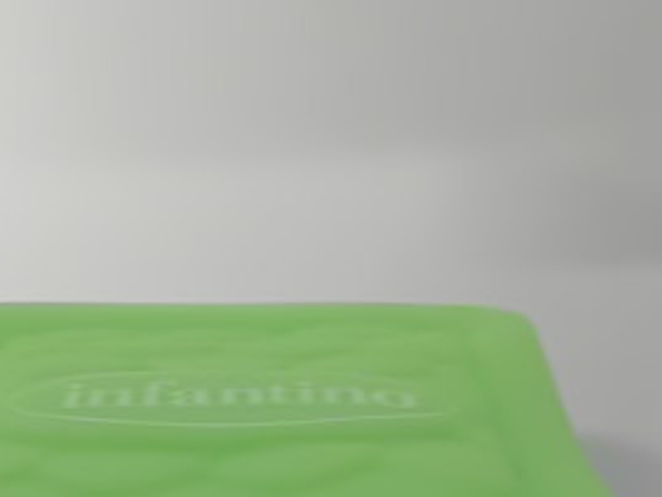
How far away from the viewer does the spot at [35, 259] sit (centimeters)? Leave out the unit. 24.4
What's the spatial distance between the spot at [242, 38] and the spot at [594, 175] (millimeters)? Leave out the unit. 73
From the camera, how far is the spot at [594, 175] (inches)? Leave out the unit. 9.7
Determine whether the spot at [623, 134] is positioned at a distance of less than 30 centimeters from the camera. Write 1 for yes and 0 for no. 1
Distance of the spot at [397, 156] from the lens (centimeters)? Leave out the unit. 24.4
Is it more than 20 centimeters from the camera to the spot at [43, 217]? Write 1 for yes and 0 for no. 1
